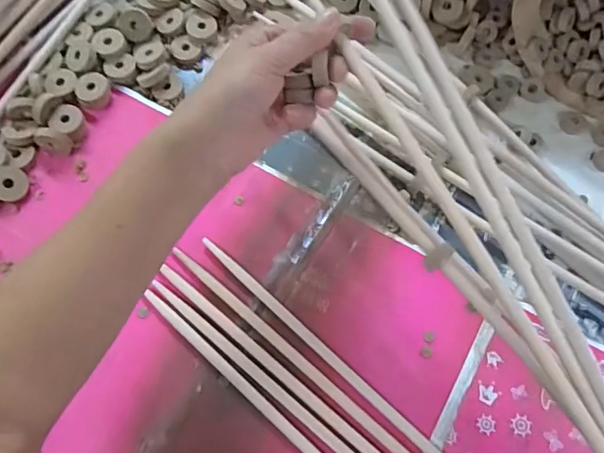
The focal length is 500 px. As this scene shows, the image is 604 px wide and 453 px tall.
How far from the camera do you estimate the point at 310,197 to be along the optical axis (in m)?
0.526

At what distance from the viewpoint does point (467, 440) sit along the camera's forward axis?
1.442 feet

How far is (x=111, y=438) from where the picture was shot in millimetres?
439

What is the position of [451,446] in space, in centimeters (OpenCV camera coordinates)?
(13.2, 19.4, 43.7)

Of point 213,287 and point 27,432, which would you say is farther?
point 213,287

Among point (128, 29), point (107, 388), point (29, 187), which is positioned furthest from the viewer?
point (128, 29)

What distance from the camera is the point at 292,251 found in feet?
1.648

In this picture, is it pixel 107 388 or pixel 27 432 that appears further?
pixel 107 388

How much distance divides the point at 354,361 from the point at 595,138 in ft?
1.190

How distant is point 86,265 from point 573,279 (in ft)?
1.447

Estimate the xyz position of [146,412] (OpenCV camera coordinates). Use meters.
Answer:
(-0.137, 0.165, 0.446)

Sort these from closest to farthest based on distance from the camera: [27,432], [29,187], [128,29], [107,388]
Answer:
1. [27,432]
2. [107,388]
3. [29,187]
4. [128,29]

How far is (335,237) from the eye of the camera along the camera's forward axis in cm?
51.1

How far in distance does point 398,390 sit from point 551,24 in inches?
16.93

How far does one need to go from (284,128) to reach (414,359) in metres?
0.248

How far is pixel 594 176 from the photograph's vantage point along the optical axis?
1.749 ft

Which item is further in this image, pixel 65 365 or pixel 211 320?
pixel 211 320

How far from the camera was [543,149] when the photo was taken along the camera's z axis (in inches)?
21.36

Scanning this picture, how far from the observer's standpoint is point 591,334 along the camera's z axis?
47.4 centimetres

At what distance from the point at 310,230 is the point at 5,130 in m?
0.335

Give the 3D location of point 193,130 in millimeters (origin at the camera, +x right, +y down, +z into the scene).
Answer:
(-66, -59, 308)

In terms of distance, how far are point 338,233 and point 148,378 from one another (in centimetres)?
22.6

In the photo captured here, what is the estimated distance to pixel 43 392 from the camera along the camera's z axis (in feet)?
0.978
